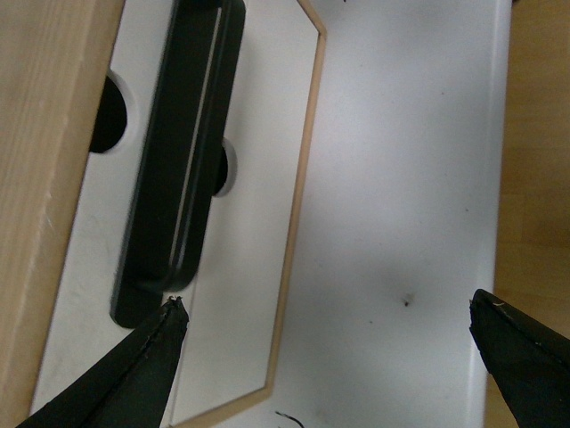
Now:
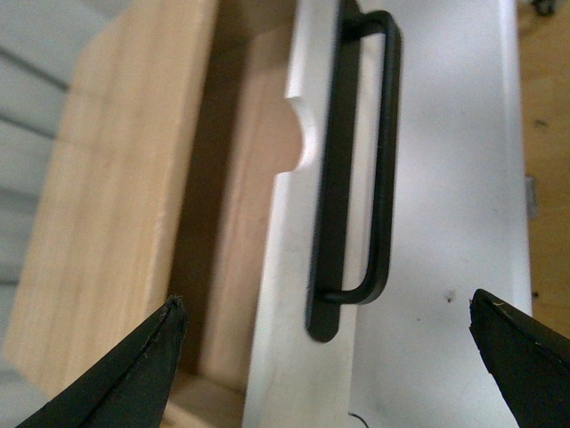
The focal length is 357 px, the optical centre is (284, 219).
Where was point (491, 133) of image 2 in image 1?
[471, 121]
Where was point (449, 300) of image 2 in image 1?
[406, 304]
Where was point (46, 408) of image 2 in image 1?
on the gripper
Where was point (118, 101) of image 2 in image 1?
out of view
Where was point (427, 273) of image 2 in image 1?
[385, 271]
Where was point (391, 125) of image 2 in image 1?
moved
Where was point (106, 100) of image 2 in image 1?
out of view
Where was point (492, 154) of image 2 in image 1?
[470, 145]
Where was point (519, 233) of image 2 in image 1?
[489, 237]
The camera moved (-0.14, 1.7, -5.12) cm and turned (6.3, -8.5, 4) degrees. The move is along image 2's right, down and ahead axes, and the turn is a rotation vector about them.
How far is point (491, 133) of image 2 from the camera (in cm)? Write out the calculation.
Same point in image 1: (471, 121)
Lens distortion: small
Corrected for the turn = (471, 121) rotated by (-6.3, 8.5, -4) degrees = (532, 140)
Disparity in x = 532 - 491 = 41 px
Pixels from centre = 532 - 284 = 248 px
Depth = (focal length · move right - pixels from centre · move ahead) / disparity = (357 · (-0.14) - 248 · (-5.12)) / 41 = (-49.98 - (-1269.76)) / 41 = 1219.78 / 41 = 29.8 cm
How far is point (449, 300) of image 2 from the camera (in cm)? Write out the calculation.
Same point in image 1: (406, 304)
Lens distortion: small
Corrected for the turn = (406, 304) rotated by (-6.3, 8.5, -4) degrees = (482, 343)
Disparity in y = 343 - 300 = 43 px
Pixels from centre = 343 - 219 = 124 px
Depth = (focal length · move down - pixels from centre · move ahead) / disparity = (357 · 1.7 - 124 · (-5.12)) / 43 = (606.9 - (-634.88)) / 43 = 1241.78 / 43 = 28.9 cm
